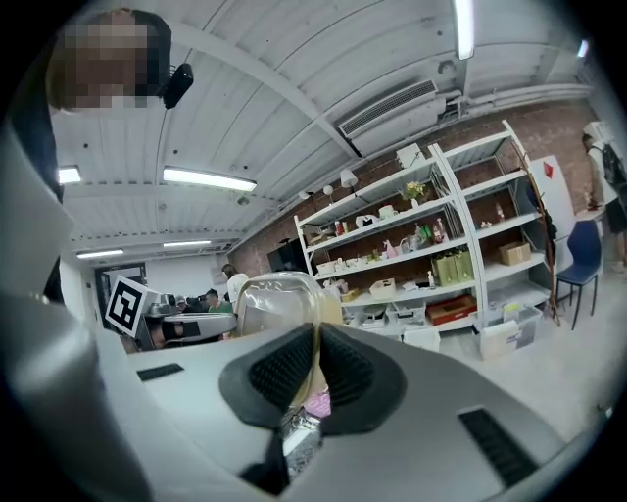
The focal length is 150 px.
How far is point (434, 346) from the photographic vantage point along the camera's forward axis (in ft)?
3.235

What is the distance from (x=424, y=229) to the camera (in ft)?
4.889

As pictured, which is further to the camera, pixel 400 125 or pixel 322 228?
pixel 322 228

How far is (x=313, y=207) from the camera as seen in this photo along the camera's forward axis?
2771 mm

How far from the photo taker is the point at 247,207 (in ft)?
10.353

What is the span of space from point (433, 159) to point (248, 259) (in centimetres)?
479.6

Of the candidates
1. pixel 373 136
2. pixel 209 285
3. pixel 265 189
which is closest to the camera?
pixel 373 136

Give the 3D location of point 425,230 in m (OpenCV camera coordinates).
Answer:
(1.245, -0.242, 1.472)

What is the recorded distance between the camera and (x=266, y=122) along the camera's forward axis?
1.325 m

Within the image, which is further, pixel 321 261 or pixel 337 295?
pixel 321 261

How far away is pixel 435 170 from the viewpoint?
1376mm

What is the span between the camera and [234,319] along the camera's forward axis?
187 millimetres

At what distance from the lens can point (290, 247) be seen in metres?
2.573

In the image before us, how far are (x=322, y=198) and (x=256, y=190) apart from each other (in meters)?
1.309

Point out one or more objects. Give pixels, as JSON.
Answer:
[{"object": "container", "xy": [273, 299]}]

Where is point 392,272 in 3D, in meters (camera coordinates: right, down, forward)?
(1.105, 0.295, 2.030)

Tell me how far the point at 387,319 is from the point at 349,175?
193.0 cm

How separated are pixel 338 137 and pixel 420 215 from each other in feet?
4.816
